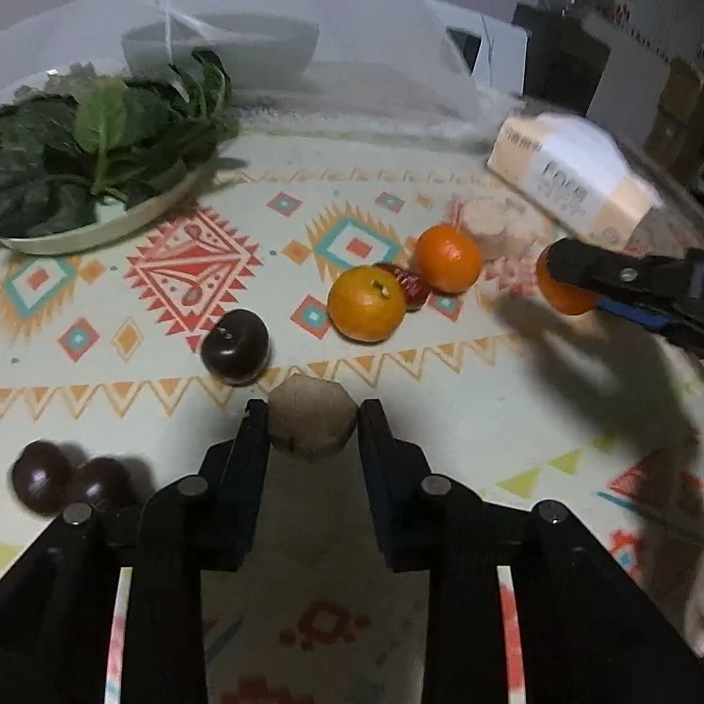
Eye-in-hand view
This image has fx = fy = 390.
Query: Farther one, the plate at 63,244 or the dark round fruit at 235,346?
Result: the plate
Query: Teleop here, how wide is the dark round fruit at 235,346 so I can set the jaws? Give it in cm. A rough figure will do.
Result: about 3cm
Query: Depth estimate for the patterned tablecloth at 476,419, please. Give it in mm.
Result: about 157mm
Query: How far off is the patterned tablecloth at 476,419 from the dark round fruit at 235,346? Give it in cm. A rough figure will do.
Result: about 11cm
